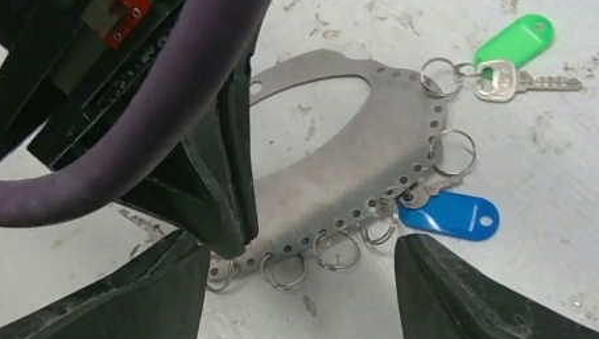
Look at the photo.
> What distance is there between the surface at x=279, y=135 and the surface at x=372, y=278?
0.099 m.
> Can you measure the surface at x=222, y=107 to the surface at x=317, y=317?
0.123 m.
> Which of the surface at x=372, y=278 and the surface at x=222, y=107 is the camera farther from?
The surface at x=372, y=278.
